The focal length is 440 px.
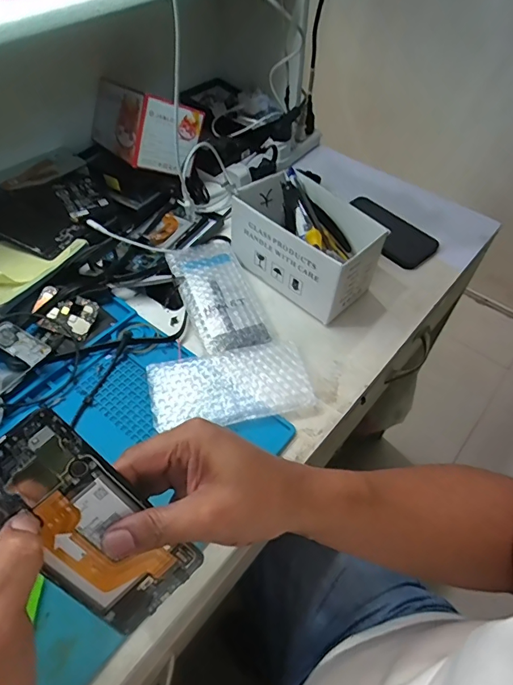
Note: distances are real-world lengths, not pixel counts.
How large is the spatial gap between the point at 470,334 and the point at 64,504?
1.46m

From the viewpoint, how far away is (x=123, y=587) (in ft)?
0.95

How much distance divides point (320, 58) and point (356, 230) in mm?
1486

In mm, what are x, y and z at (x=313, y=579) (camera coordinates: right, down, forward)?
(69, 289, 531)

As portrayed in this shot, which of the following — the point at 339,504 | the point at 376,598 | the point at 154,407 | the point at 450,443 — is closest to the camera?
the point at 339,504

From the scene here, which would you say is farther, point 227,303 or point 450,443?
point 450,443

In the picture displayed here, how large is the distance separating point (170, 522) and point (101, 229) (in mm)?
441

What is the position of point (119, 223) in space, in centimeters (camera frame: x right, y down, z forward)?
(-19.8, -17.2, 63.1)

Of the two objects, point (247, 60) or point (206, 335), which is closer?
point (206, 335)

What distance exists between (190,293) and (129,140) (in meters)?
0.26

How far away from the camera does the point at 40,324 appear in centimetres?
49.8

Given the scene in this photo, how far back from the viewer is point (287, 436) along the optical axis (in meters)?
0.45

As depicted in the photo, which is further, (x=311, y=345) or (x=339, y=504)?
(x=311, y=345)

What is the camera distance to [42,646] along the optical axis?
12.98 inches

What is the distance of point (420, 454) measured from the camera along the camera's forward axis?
1378mm

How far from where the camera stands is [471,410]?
4.274 ft

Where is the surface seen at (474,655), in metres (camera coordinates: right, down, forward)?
(0.127, 0.182, 0.254)

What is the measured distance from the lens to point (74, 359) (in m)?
0.48

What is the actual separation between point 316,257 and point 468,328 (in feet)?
3.88

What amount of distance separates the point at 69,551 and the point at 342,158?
29.30 inches

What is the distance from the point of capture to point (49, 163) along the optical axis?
25.78 inches

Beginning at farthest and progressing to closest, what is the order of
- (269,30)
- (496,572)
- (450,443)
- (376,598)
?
(450,443), (269,30), (376,598), (496,572)

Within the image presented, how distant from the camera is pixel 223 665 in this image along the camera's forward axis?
2.947 feet
